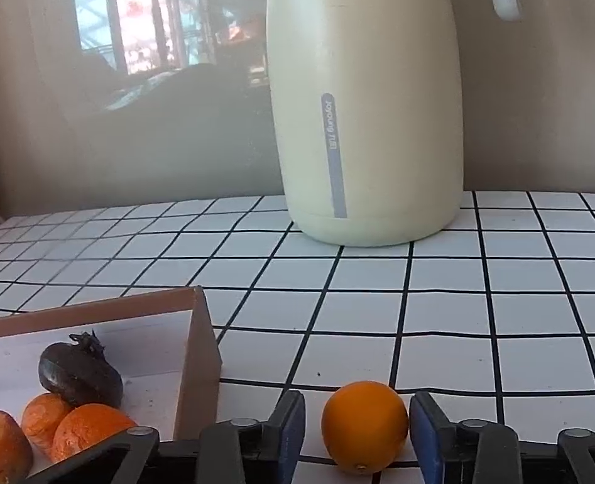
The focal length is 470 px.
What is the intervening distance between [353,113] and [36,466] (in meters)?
0.25

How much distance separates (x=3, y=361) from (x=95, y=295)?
4.46 inches

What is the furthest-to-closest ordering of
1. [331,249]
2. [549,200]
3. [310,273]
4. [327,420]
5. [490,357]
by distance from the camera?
1. [549,200]
2. [331,249]
3. [310,273]
4. [490,357]
5. [327,420]

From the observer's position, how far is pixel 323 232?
1.055 feet

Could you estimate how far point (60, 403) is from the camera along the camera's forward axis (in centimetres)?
17.8

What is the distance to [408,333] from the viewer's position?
228mm

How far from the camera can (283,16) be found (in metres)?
0.28

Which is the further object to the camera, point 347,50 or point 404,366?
point 347,50

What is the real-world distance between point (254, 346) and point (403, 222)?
13.0 centimetres

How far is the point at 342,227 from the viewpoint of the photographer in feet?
1.02

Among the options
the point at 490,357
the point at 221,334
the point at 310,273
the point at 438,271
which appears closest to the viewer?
the point at 490,357

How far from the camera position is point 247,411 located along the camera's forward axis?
19.7 centimetres

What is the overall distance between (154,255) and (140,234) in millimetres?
53

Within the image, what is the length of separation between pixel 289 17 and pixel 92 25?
0.31 metres

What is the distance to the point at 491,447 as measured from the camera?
0.266 feet

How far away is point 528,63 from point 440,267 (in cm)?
21.9

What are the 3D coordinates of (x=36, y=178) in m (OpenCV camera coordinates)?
(-0.359, -0.093, 0.571)

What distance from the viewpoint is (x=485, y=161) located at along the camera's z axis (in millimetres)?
403

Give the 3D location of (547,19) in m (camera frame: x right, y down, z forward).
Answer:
(0.207, -0.200, 0.332)

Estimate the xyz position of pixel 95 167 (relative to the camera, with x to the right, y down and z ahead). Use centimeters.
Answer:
(-24.7, -9.4, 53.3)

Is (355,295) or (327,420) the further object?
(355,295)

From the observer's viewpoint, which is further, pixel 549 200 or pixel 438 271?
pixel 549 200

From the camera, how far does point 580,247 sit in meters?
0.27
